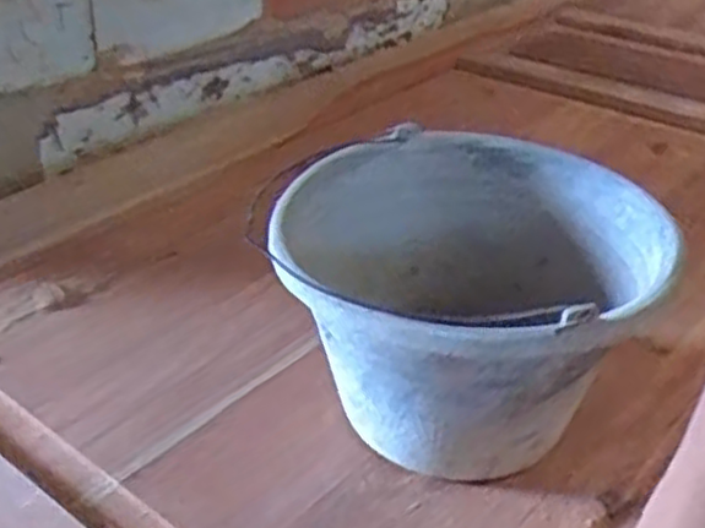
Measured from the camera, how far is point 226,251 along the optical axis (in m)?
0.861

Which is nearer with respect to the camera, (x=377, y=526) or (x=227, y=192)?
(x=377, y=526)

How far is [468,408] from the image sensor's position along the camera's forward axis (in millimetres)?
520

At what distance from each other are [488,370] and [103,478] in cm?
27.7

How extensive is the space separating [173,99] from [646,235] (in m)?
0.909

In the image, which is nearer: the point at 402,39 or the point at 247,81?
the point at 247,81

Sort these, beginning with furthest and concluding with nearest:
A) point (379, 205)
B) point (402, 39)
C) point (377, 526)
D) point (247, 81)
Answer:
point (402, 39)
point (247, 81)
point (379, 205)
point (377, 526)

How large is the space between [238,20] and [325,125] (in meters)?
0.348

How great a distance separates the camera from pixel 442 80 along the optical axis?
1.261 m

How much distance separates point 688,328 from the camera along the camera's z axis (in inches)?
28.24

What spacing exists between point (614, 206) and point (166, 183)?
1.816 feet

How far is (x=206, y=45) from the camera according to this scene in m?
1.344

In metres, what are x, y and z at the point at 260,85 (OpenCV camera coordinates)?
(-0.149, -0.290, 1.406)

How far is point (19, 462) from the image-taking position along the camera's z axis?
0.595 metres

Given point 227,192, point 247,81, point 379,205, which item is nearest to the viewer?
point 379,205

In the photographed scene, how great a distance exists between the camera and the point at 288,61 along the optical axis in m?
1.456

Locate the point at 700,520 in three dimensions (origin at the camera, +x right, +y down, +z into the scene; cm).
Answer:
(13.7, 10.1, 34.3)

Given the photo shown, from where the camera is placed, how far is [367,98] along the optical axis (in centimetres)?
121.1

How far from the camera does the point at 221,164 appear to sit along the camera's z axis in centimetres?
105.8

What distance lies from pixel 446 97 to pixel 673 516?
3.071 feet

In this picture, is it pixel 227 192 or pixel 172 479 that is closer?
pixel 172 479

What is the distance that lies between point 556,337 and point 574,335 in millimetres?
11

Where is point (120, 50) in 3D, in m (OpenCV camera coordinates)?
(-0.327, -0.301, 1.225)
